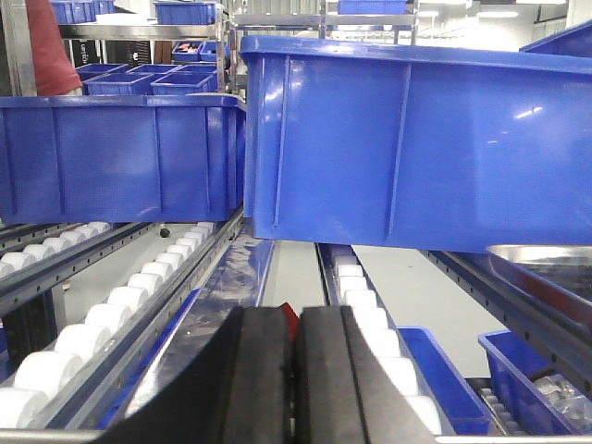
Say how far the spot at pixel [66, 154] is from the large blue bin located at [416, 139].
Options: 46.1 centimeters | 101.4 centimeters | 223.1 centimeters
46.1 centimeters

Check: the large blue bin located at [416, 139] nearer than 30 centimeters to camera?
Options: No | Yes
No

Which object lies further away from the lens, the spot at pixel [96, 378] or the spot at pixel [511, 389]?
Options: the spot at pixel [96, 378] | the spot at pixel [511, 389]
the spot at pixel [511, 389]

